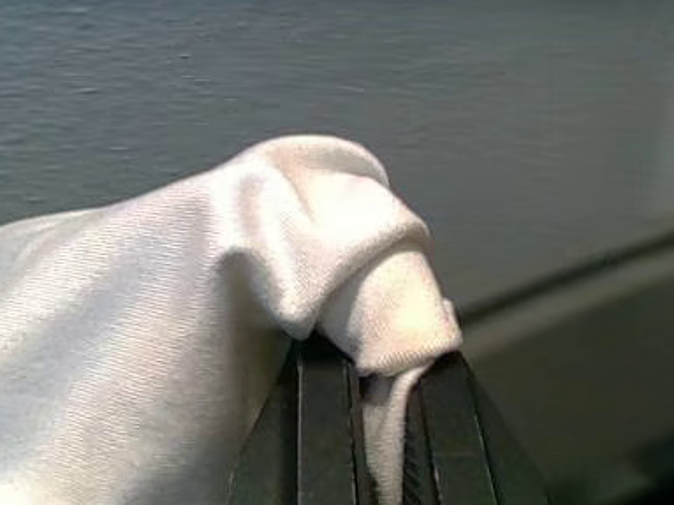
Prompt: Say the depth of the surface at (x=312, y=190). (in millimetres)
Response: 94 millimetres

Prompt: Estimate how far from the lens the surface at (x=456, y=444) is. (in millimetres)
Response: 78 millimetres

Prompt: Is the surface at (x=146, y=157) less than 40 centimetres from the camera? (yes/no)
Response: yes

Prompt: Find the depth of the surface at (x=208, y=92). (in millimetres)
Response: 282 millimetres

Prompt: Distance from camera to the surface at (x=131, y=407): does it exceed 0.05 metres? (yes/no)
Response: yes

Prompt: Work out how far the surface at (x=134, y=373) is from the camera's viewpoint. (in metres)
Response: 0.085 metres

